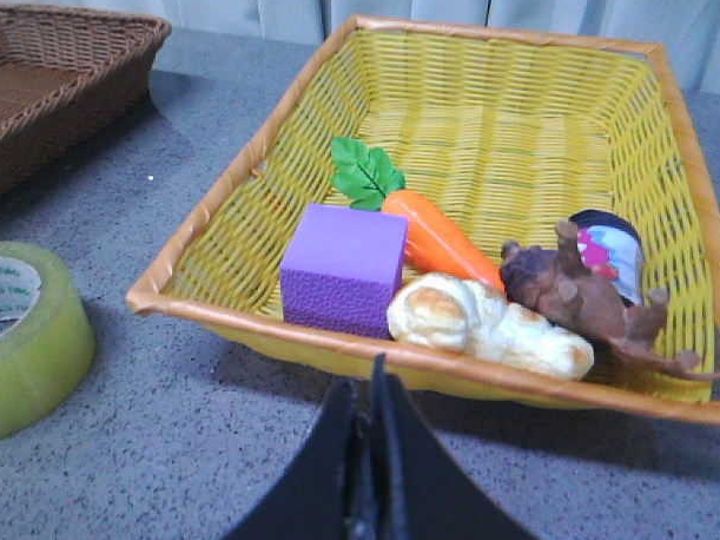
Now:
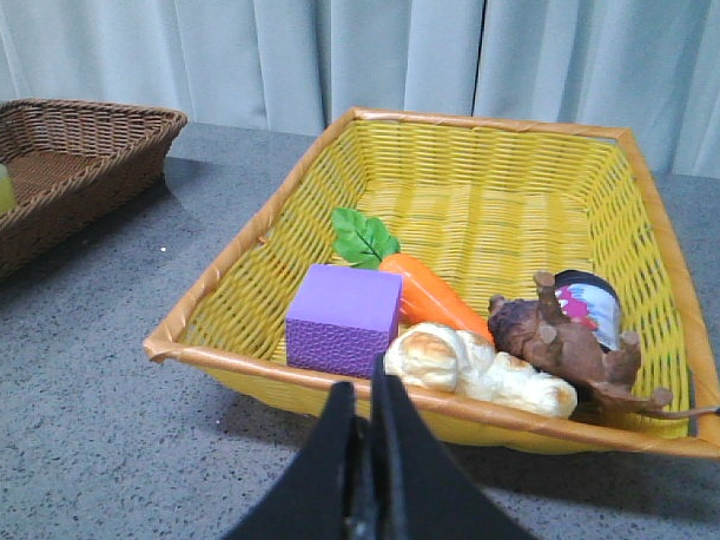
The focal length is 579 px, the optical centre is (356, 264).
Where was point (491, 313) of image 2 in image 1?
[504, 259]
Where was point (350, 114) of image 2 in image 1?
[352, 23]
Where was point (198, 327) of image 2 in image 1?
[187, 273]
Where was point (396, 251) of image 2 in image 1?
[401, 187]
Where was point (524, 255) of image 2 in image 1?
[539, 187]
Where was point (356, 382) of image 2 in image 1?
[356, 343]
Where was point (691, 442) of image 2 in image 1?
[716, 408]
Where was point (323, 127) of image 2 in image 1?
[322, 36]
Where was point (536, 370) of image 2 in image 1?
[551, 325]
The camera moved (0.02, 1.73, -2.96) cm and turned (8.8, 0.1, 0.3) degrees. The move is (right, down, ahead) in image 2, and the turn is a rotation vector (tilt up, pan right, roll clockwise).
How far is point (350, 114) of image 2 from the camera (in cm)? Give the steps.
Match in image 1: (352, 23)
Lens distortion: small
Corrected for the turn = (352, 23) rotated by (-8.8, -0.1, -0.3) degrees = (350, 122)
Disparity in y = 122 - 114 = 8 px, too small to triangulate
Depth by eye ≈ 59.7 cm
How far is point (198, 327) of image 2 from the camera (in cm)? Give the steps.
Match in image 1: (187, 273)
Lens distortion: small
Corrected for the turn = (187, 273) rotated by (-8.8, -0.1, -0.3) degrees = (184, 364)
Disparity in y = 364 - 327 = 37 px
Pixels from centre = 364 - 264 = 100 px
Depth = (focal length * move down - pixels from centre * move ahead) / disparity = (579 * 1.73 - 100 * (-2.96)) / 37 = (1001.67 - (-296)) / 37 = 1297.67 / 37 = 35.1 cm
